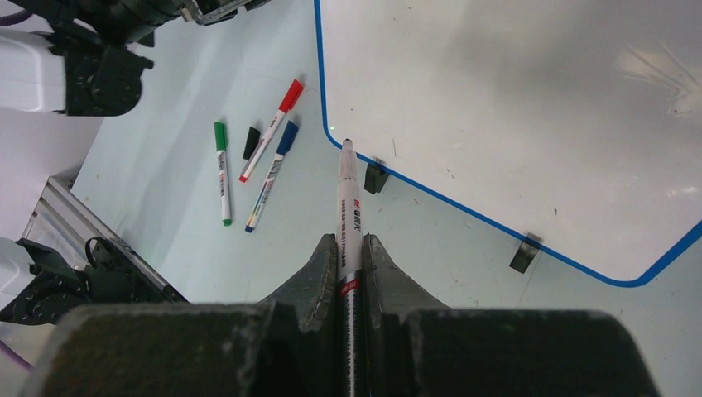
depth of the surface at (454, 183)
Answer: Approximately 30.3 centimeters.
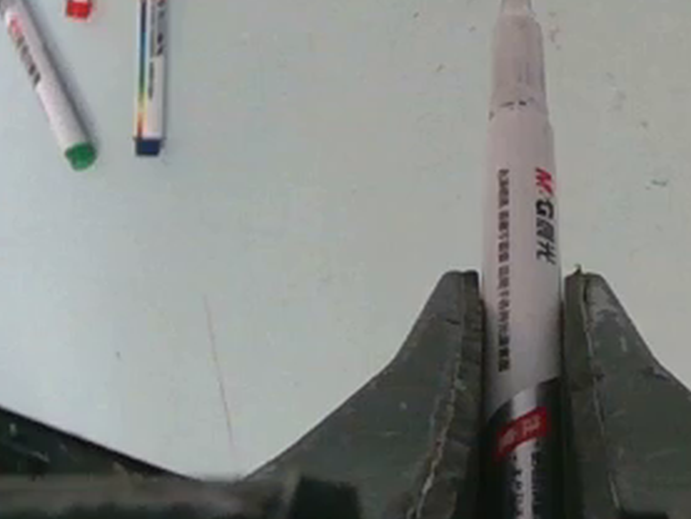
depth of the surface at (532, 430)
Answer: Approximately 11.3 centimeters.
